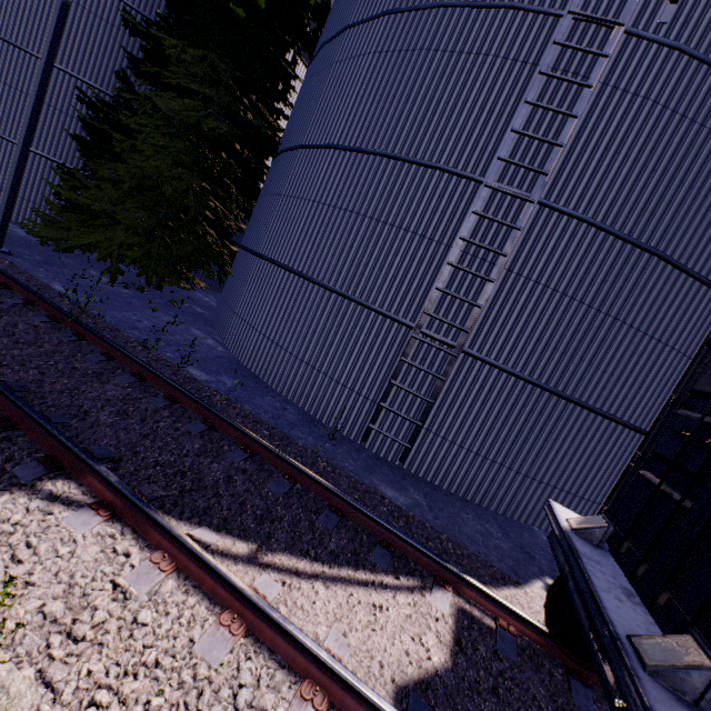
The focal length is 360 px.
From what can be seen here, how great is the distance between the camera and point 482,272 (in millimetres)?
6969

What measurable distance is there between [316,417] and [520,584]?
483cm

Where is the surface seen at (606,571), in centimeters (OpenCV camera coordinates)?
(216, 186, 306)

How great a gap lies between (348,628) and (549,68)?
9160mm

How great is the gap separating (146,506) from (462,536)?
4883 millimetres

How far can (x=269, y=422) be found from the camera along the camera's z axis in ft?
22.4

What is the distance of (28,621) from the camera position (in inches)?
91.7

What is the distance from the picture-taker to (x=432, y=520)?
19.7 feet

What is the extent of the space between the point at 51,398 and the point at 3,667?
315 cm

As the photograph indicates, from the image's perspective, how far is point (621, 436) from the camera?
291 inches

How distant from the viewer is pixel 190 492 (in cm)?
394

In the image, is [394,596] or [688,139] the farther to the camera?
[688,139]

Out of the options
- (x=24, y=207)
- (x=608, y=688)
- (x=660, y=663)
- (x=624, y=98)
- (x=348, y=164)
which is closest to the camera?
(x=660, y=663)

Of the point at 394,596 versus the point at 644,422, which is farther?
the point at 644,422

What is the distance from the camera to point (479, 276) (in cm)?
664

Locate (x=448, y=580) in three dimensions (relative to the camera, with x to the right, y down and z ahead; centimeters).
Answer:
(113, 273, 432)

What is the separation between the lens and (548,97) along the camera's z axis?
257 inches

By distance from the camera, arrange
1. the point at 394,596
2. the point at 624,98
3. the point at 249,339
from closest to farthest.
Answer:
the point at 394,596 < the point at 624,98 < the point at 249,339

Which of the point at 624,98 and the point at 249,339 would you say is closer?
the point at 624,98

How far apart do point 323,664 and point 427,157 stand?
26.5 feet

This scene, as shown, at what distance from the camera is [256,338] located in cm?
934

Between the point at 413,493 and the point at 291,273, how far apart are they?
19.0ft

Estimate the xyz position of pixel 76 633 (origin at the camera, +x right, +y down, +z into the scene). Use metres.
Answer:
(-1.86, 1.85, 2.36)
